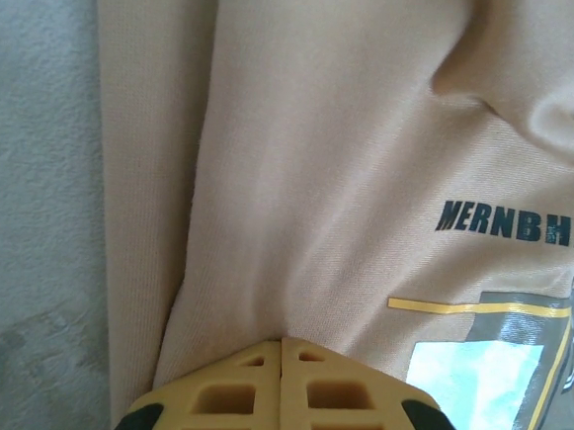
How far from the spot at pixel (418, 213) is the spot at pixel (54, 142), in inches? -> Estimated: 3.0in.
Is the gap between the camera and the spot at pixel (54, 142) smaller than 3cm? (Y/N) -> N.
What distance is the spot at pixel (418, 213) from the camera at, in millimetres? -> Around 93mm.
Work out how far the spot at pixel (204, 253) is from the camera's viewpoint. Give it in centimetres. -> The spot at pixel (204, 253) sits about 7.0cm away.
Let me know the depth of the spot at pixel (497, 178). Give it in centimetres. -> I'd estimate 10.4cm.
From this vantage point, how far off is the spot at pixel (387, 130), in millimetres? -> Estimated at 85mm.
